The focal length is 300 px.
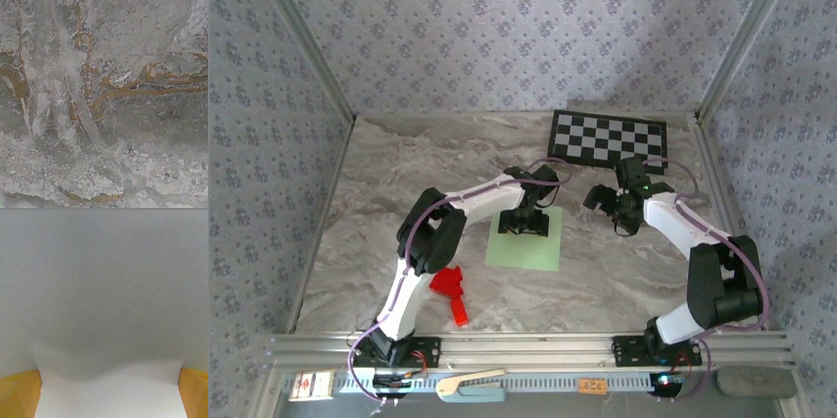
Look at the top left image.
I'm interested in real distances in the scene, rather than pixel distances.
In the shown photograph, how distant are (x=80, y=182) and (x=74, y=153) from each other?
1.7 cm

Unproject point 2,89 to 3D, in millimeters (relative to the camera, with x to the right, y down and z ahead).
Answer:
(-60, -9, 181)

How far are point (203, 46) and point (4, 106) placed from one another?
0.387 feet

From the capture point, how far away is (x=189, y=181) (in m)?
0.150

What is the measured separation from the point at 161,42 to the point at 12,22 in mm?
86

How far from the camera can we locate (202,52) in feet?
0.450

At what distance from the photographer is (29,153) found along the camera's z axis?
0.182 metres

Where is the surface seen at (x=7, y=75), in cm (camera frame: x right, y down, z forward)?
(-5.7, -1.7, 17.8)

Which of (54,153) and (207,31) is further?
(54,153)

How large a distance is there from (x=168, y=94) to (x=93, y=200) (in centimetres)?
7.5

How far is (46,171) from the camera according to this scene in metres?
0.180

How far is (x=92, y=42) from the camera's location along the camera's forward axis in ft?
0.510

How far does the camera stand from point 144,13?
143mm

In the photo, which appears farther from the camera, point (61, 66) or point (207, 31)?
point (61, 66)

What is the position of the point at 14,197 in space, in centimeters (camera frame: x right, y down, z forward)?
(-5.7, 5.9, 19.3)

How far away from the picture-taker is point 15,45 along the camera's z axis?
172 mm

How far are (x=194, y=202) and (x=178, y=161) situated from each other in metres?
0.022

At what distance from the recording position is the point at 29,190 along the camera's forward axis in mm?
187

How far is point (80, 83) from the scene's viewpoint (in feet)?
0.531
